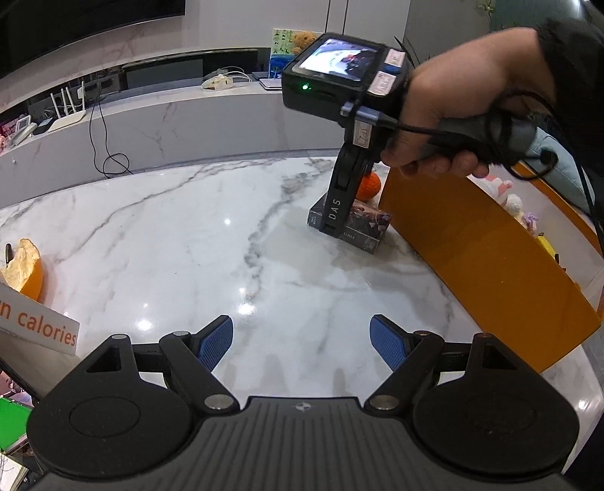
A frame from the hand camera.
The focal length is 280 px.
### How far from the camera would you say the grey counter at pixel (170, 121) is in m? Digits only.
0.982

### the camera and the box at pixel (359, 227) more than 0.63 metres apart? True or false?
false

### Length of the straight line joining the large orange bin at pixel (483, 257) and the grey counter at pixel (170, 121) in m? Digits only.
1.182

